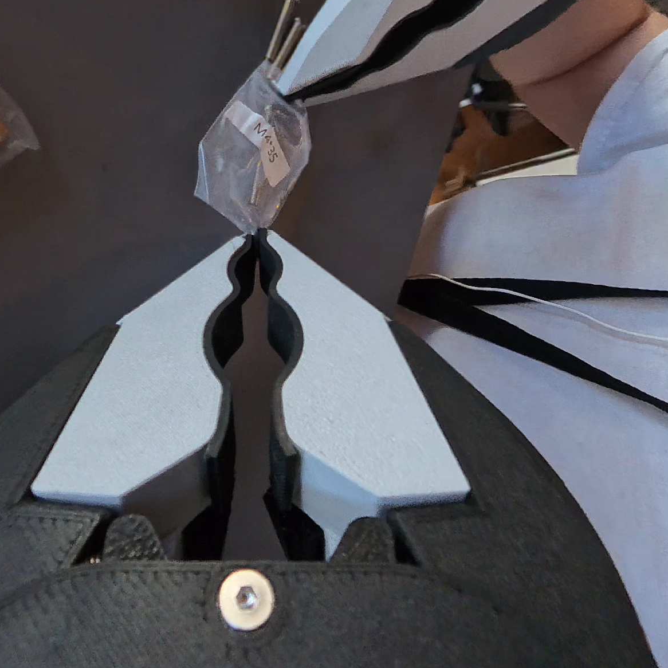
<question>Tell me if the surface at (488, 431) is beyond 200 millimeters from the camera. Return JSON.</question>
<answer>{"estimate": false}</answer>
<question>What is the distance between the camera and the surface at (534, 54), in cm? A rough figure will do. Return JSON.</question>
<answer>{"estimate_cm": 33}</answer>
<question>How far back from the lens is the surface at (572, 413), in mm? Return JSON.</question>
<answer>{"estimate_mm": 227}</answer>
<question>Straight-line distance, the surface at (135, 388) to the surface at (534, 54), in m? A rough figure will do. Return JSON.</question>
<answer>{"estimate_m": 0.37}</answer>
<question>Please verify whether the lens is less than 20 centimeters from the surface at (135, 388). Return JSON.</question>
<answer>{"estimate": true}</answer>
